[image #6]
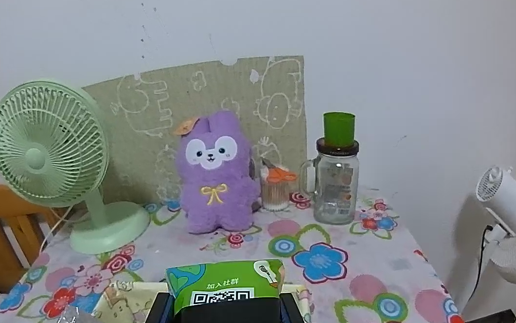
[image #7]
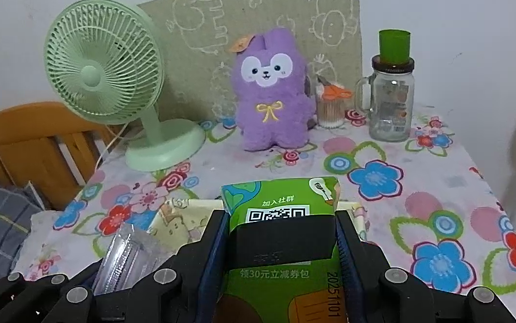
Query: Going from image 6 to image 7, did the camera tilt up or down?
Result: Down.
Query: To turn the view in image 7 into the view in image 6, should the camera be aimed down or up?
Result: Up.
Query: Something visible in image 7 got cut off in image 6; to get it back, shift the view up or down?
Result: Down.
